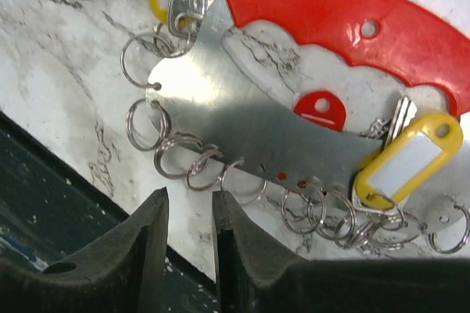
Question: How long is the yellow-tagged key @ (431, 138), as best you can tell?
Answer: 50 mm

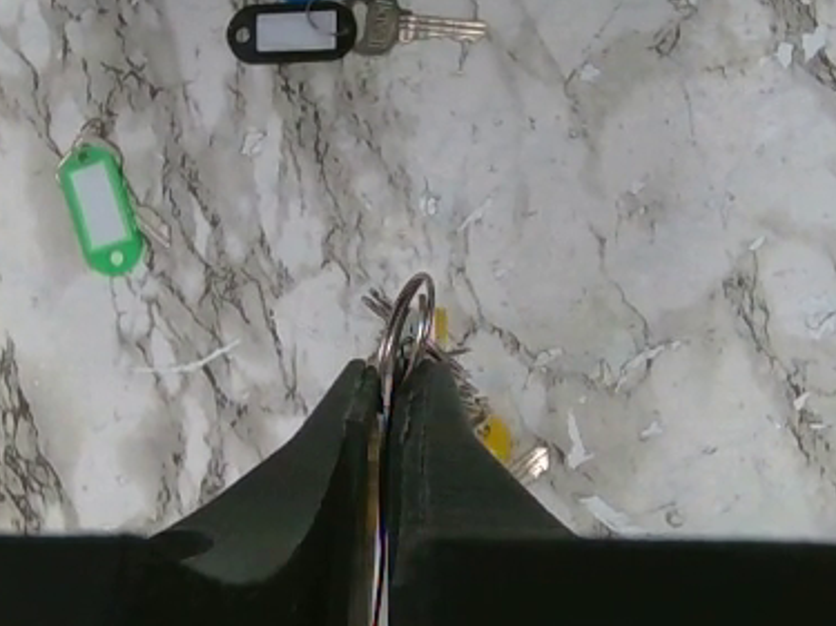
Question: How long is the green tag, as best you can tell?
Answer: 50 mm

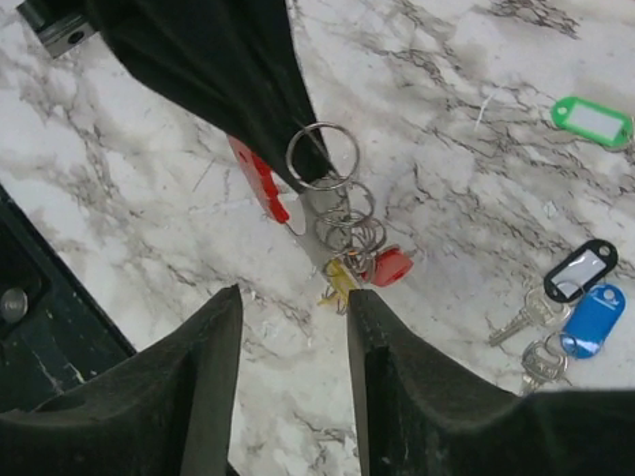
Question: How long is the blue key @ (598, 310), as best you can tell?
Answer: 49 mm

